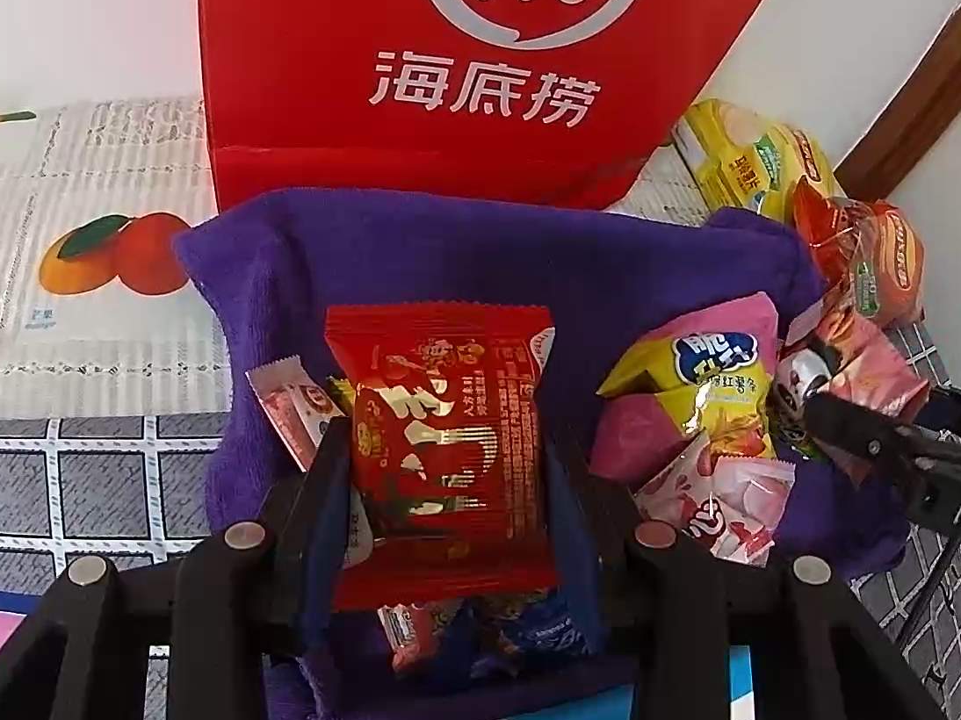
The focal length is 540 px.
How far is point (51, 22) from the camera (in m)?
0.216
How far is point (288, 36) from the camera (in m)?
0.169
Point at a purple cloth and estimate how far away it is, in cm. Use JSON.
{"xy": [288, 254], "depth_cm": 20.9}
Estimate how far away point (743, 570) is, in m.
0.071
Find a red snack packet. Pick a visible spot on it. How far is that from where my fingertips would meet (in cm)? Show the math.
Where the fingertips would meet: at (447, 437), depth ≈ 13.1 cm
Red snack packet: at (444, 448), depth ≈ 10.6 cm
Ahead = object depth - fingertip depth = 10.6 - 13.1 = -2.5 cm
Right of the fingertips ≈ 0.0 cm
Down from the fingertips ≈ -0.4 cm
Total distance = sqrt(ahead^2 + right^2 + down^2) = sqrt((-2.5)^2 + 0.0^2 + (-0.4)^2) = 2.5 cm
